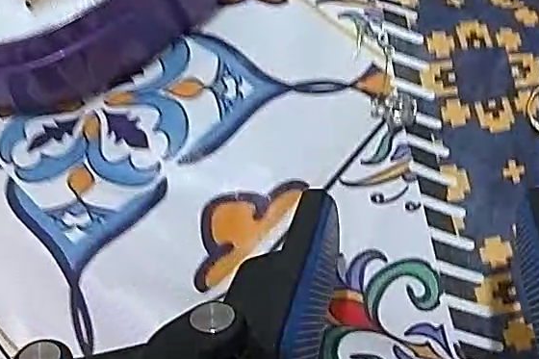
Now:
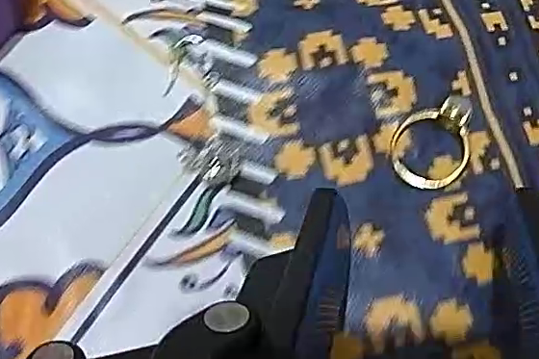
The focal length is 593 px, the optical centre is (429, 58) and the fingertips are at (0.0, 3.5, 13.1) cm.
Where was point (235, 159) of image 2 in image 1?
[412, 109]
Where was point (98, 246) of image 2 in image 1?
[301, 170]
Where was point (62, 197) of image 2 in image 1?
[268, 132]
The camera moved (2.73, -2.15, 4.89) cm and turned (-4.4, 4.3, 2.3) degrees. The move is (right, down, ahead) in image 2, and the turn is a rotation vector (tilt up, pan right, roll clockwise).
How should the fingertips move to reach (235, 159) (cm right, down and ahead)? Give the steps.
In image 1: (412, 109)
Lens distortion: small
With the camera's turn undone = (412, 109) rotated by (4.4, -4.3, -2.3) degrees = (369, 65)
Disparity in x = 369 − 235 = 134 px
Pixels from centre = 369 − 429 = -60 px
Depth = (focal length × move right − pixels from centre × move ahead) ÷ disparity = (593 × 2.73 − (-60) × 4.89) ÷ 134 = (1618.89 − (-293.4)) ÷ 134 = 1912.29 ÷ 134 = 14.3 cm
Right of the camera ≈ -4.9 cm
Down from the camera ≈ 2.6 cm
Offset = (right, down, depth) − fingertips = (-4.9, 2.6, 14.3) − (0.0, 3.5, 13.1) = (-4.9, -0.9, 1.2) cm
Between the fingers? maybe
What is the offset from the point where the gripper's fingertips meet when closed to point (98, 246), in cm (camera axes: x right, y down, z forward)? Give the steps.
In image 1: (301, 170)
Lens distortion: too large to triangulate
Estimated depth ≈ 11.3 cm
Right of the camera ≈ -7.4 cm
Down from the camera ≈ 4.2 cm
Offset = (right, down, depth) − fingertips = (-7.4, 4.2, 11.3) − (0.0, 3.5, 13.1) = (-7.4, 0.7, -1.8) cm
Between the fingers? no
